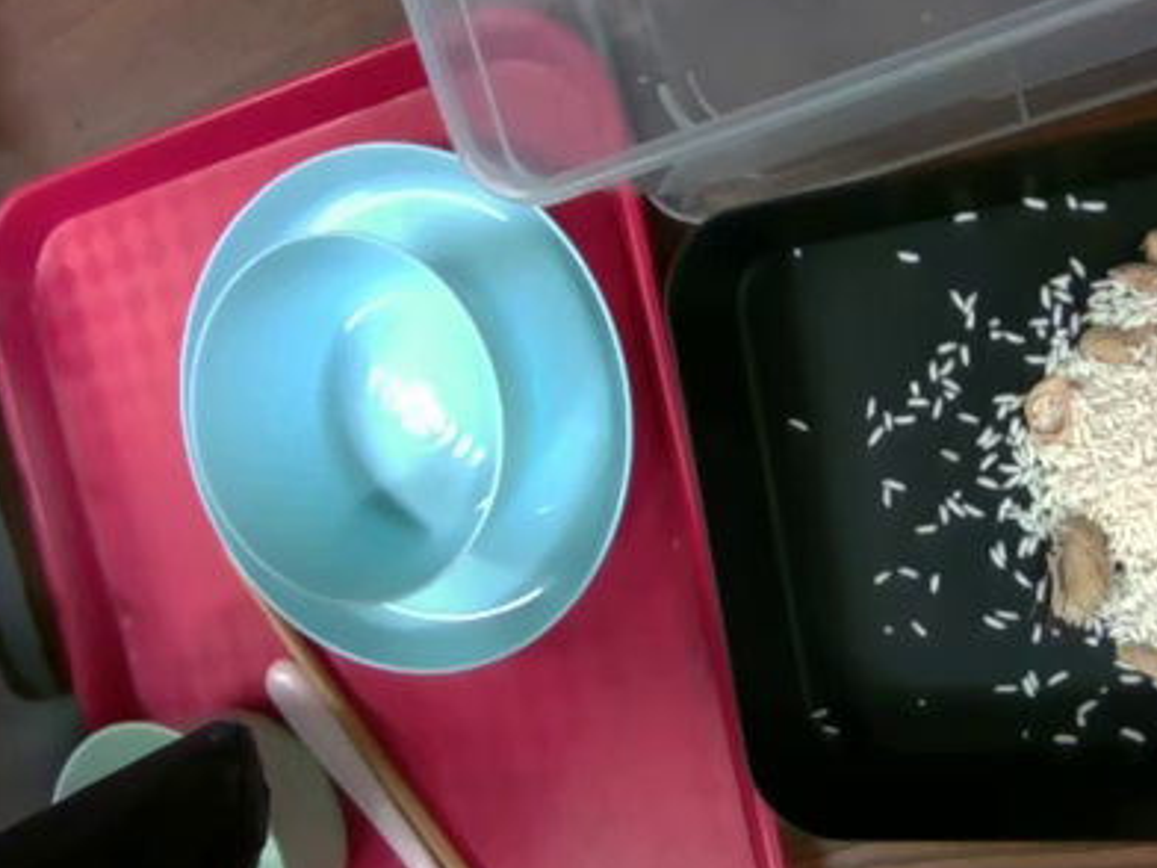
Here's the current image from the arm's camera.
Input: If the image were cropped to keep only x < width / 2, would the part of the light blue bowl seen at (x=394, y=196) be cut out?
Output: no
Input: To get the light blue bowl seen at (x=394, y=196) out of the picture by the longest sideways route, do I slide it left or right?
Output: right
